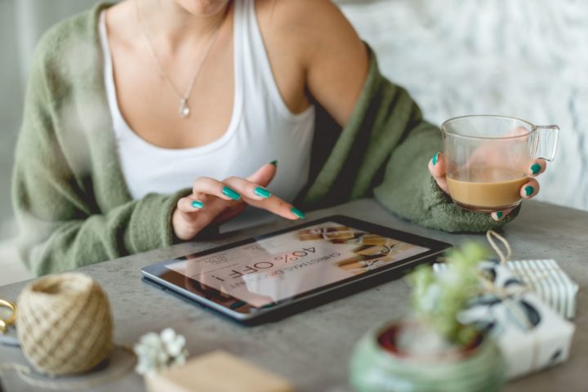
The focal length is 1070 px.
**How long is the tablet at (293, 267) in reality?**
approximately 27.5 centimeters

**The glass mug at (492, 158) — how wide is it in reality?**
approximately 11.6 centimeters

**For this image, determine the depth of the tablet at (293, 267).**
approximately 96.0 centimeters

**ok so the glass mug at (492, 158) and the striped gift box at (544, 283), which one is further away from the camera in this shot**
the glass mug

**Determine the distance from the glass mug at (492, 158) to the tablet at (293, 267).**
approximately 21.5 centimeters

